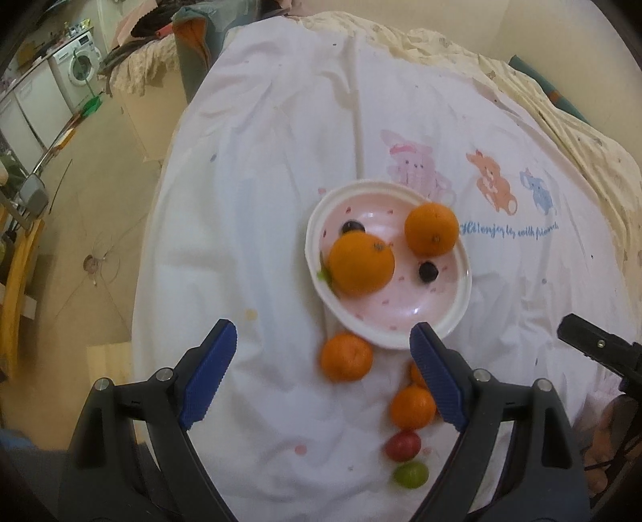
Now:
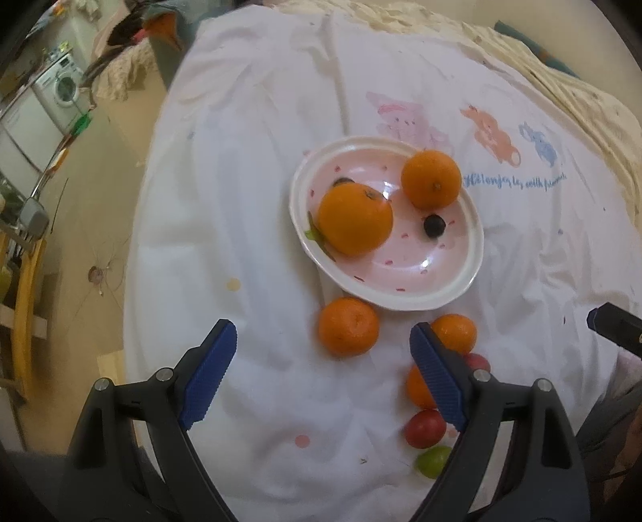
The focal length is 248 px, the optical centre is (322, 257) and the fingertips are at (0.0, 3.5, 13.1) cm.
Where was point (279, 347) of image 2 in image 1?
[285, 371]
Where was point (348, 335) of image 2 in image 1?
[346, 365]
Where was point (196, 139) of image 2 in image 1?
[218, 163]
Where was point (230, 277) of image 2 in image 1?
[247, 307]
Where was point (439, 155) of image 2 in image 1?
[442, 208]
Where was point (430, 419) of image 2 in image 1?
[408, 438]
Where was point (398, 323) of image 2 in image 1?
[388, 357]
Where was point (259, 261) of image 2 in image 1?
[273, 294]
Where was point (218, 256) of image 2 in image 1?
[236, 286]
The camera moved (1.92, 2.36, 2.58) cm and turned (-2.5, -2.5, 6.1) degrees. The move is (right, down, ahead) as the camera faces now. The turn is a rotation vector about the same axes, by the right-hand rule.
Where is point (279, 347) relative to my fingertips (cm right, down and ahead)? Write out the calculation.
Same point in image 1: (285, 371)
Lens distortion: small
Corrected for the turn = (285, 371) rotated by (2.5, 2.5, -6.1) degrees = (308, 360)
Parallax in x = 308 - 279 = 29 px
Pixels from centre = 308 - 322 = -14 px
Depth = (focal length · move right - pixels from centre · move ahead) / parallax = (248 · 1.92 - (-14) · 2.58) / 29 = (476.16 - (-36.12)) / 29 = 512.28 / 29 = 17.7 cm
Right of the camera ≈ -3.3 cm
Down from the camera ≈ 6.8 cm
From the fingertips = (right, down, depth) - fingertips = (-3.3, 6.8, 17.7) - (0.0, 3.5, 13.1) = (-3.3, 3.3, 4.6) cm
Between the fingers? no
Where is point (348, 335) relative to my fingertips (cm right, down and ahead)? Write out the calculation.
Same point in image 1: (346, 365)
Lens distortion: too large to triangulate
Depth by eye ≈ 16.4 cm
Right of the camera ≈ 1.8 cm
Down from the camera ≈ 5.4 cm
From the fingertips = (right, down, depth) - fingertips = (1.8, 5.4, 16.4) - (0.0, 3.5, 13.1) = (1.8, 1.9, 3.3) cm
Between the fingers? no
